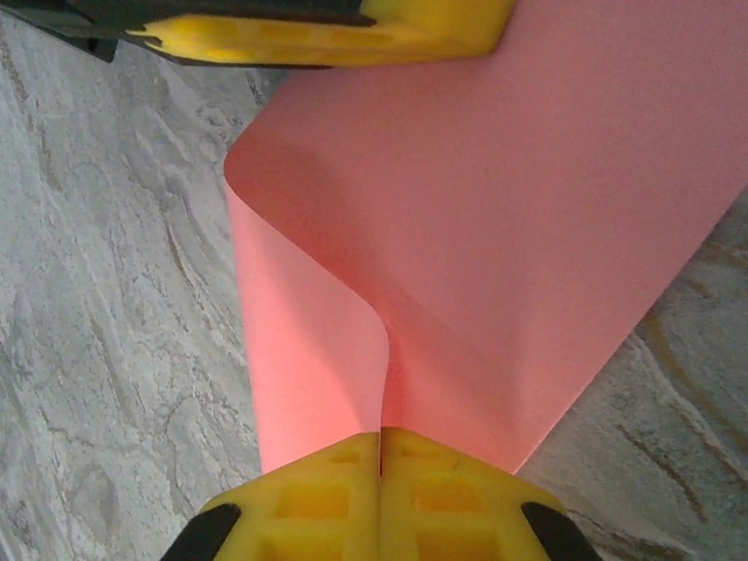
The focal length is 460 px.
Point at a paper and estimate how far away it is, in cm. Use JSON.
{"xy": [497, 209], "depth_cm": 8.3}
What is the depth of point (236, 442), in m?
0.133
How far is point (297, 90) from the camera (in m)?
0.108
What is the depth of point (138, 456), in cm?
16.0
